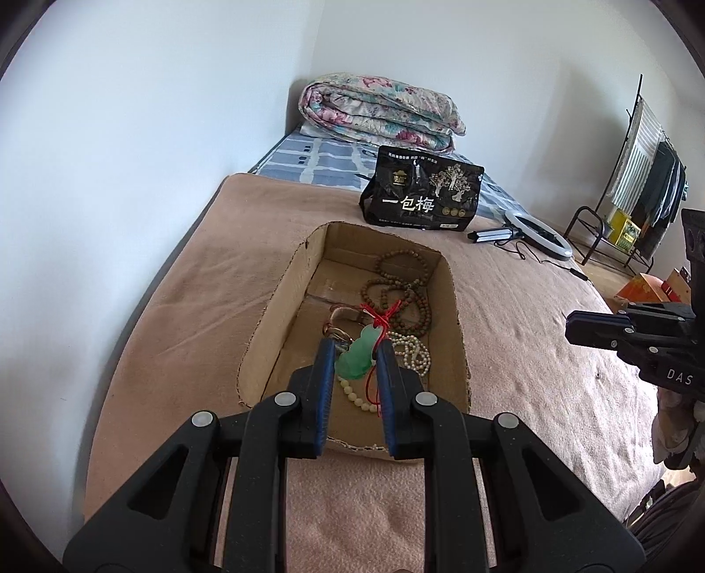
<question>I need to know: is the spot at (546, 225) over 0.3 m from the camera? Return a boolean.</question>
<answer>true</answer>
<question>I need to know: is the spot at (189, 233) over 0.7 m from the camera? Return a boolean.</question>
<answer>false</answer>
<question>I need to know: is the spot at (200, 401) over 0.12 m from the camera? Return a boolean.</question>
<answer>true</answer>
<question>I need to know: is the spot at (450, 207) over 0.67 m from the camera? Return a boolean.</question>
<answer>false</answer>
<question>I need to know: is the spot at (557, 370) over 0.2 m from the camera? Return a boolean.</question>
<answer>true</answer>
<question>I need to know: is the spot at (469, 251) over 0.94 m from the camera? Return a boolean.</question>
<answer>false</answer>
